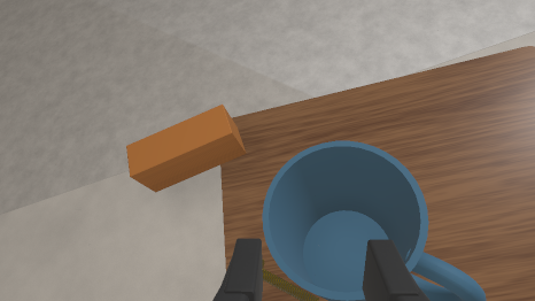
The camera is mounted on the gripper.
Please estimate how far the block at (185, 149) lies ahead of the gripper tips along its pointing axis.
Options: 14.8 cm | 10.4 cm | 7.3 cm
14.8 cm
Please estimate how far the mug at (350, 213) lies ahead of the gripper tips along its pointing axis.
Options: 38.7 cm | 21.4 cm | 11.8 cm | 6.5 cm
11.8 cm
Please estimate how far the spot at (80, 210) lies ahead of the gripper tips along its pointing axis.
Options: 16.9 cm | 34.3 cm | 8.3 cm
16.9 cm
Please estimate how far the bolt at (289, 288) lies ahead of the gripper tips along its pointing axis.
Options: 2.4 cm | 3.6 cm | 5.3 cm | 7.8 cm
7.8 cm
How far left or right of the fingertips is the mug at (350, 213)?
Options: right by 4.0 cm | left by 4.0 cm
right by 4.0 cm
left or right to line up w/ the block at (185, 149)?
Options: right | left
left
